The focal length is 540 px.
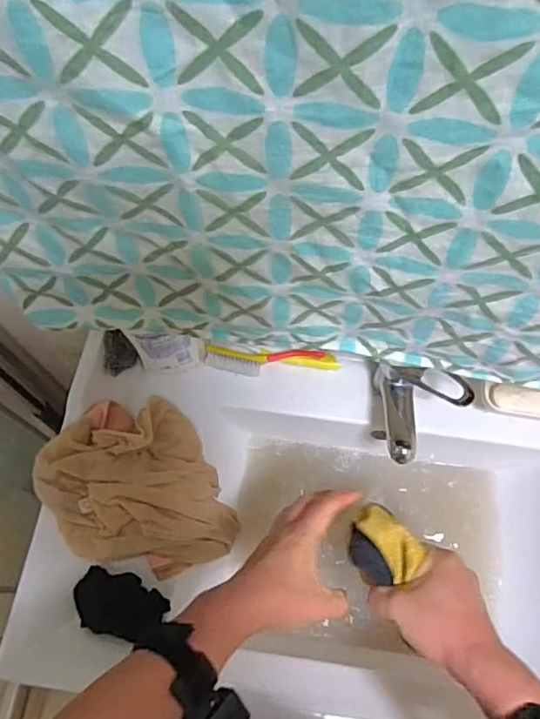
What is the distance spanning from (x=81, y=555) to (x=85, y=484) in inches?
3.25

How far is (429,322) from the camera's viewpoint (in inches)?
15.11

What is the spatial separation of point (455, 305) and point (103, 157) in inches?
9.11

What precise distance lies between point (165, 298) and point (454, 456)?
0.573m

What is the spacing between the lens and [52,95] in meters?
0.249

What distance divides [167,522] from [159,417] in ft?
0.454

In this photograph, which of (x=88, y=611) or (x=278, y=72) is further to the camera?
(x=88, y=611)

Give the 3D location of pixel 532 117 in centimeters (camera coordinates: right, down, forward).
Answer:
(11.1, -10.3, 22.9)

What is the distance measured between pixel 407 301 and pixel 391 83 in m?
0.156

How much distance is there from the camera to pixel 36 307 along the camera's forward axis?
410 millimetres

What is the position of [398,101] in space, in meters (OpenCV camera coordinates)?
(0.056, -0.112, 0.236)

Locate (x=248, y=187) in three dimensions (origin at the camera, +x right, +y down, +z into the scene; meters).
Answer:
(-0.012, -0.094, 0.295)

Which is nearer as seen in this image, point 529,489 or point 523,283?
point 523,283

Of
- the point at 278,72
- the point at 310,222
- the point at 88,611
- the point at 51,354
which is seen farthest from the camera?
the point at 51,354

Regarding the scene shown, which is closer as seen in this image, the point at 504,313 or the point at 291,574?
the point at 504,313

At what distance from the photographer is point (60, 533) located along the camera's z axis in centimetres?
64.2

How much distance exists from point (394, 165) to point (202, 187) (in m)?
0.103

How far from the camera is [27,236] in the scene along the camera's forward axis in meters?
0.353

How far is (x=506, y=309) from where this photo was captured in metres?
0.343

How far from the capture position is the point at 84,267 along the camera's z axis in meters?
0.382

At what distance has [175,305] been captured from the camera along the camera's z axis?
41.3 centimetres

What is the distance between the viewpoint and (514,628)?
69.0 centimetres

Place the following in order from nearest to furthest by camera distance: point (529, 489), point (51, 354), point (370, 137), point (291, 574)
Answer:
point (370, 137) → point (291, 574) → point (529, 489) → point (51, 354)
